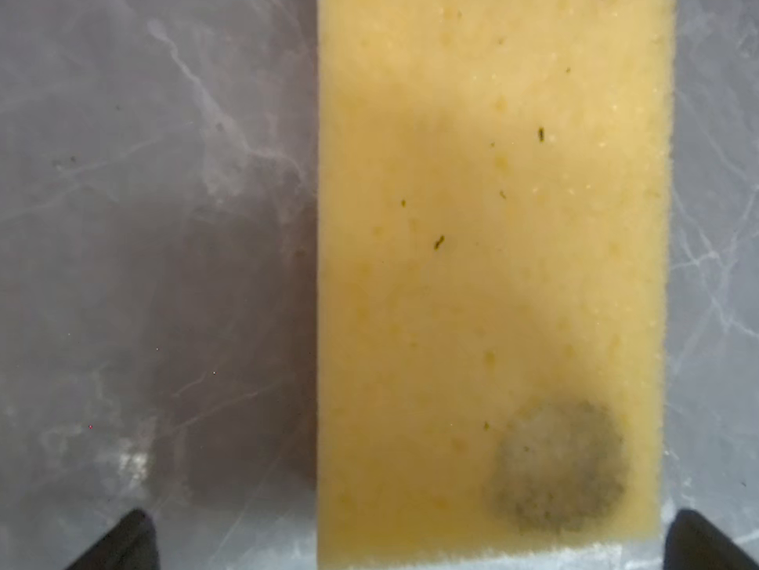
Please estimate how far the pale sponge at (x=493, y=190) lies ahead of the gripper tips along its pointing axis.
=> 3 cm.
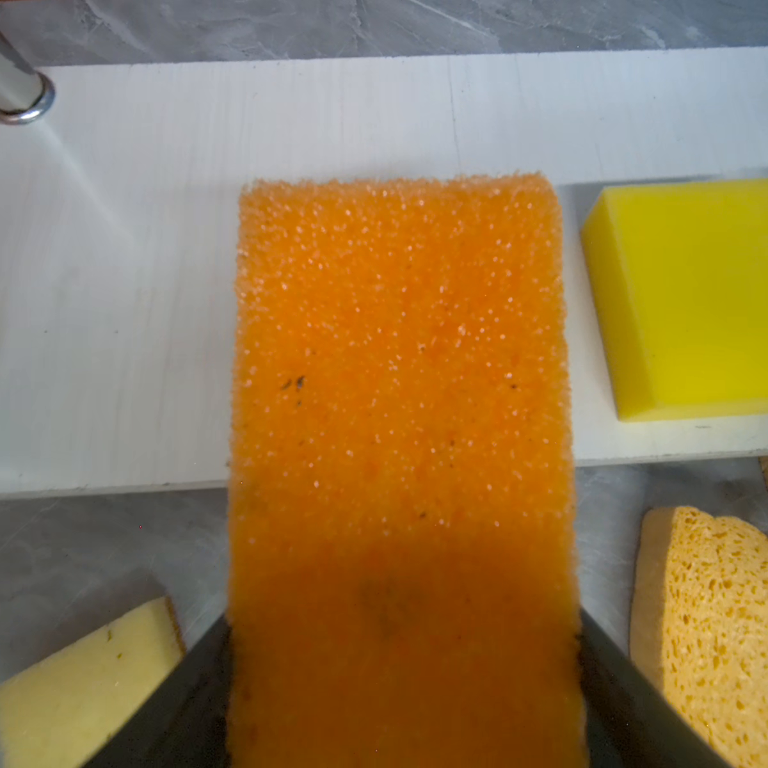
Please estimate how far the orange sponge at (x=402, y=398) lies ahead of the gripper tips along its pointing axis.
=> 1 cm.
